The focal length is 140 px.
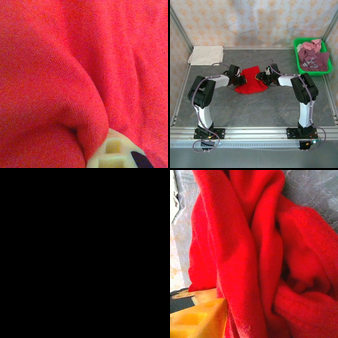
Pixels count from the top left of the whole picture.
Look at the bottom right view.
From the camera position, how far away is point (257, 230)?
0.079 m

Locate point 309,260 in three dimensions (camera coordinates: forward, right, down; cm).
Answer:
(6.9, 2.8, 0.3)

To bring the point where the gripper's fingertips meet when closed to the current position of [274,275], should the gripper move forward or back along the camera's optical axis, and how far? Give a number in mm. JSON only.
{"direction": "back", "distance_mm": 19}

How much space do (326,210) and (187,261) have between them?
1.356 feet

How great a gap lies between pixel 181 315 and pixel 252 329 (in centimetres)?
3.7

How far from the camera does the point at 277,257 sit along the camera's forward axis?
7.6 cm

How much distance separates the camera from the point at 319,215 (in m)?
0.066

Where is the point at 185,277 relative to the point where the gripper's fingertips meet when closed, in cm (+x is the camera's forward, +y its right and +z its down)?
(42.9, -26.3, 5.6)

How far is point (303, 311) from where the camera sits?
0.063 meters

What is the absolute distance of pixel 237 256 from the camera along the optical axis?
7.5 centimetres

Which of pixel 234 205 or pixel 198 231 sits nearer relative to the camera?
pixel 234 205

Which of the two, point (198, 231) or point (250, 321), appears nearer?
point (250, 321)

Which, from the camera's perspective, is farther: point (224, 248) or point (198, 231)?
point (198, 231)

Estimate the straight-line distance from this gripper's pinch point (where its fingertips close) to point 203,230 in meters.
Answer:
0.083

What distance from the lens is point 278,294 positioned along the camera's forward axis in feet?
0.239

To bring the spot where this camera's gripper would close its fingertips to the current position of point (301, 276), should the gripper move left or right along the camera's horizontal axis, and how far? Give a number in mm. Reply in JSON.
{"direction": "right", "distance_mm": 22}

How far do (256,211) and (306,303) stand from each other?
0.056 meters

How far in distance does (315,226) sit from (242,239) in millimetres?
38

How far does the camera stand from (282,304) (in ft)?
0.227

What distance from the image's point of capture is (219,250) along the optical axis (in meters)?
0.075

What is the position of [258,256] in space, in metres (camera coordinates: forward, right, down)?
(0.077, 0.003, 0.001)

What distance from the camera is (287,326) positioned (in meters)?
0.075

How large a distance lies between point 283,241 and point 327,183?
0.036 m

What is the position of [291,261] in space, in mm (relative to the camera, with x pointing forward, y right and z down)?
(77, 21, 4)
